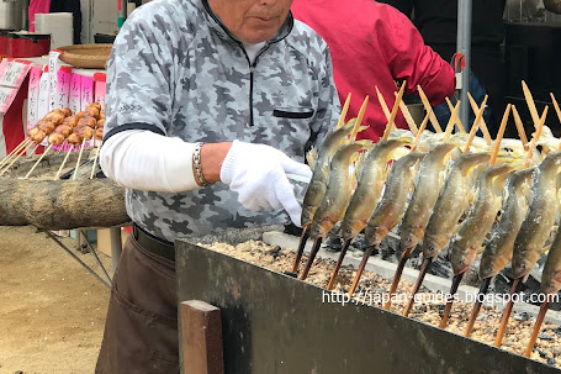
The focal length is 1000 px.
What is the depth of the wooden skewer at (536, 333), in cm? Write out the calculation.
Opposite edges: (546, 302), (525, 357)
True size ≈ 11.0 cm
Size in the image = √((546 − 525)² + (357 − 302)²) = 59 px
Distance = focal length × true size / size in the image = 1000 × 11.0 / 59 = 186.4 cm
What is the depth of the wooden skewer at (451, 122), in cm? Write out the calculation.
Opposite edges: (448, 99), (444, 140)
True size ≈ 9.1 cm
Size in the image = √((448 − 444)² + (140 − 99)²) = 41 px
Distance = focal length × true size / size in the image = 1000 × 9.1 / 41 = 222.0 cm
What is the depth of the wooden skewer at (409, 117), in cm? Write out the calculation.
Opposite edges: (411, 104), (411, 131)
True size ≈ 6.5 cm
Size in the image = 131 − 104 = 27 px
Distance = focal length × true size / size in the image = 1000 × 6.5 / 27 = 240.7 cm
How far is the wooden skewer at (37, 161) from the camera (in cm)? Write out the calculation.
Opposite edges: (51, 145), (25, 178)
True size ≈ 19.6 cm
Size in the image = √((51 − 25)² + (178 − 145)²) = 42 px
Distance = focal length × true size / size in the image = 1000 × 19.6 / 42 = 466.7 cm
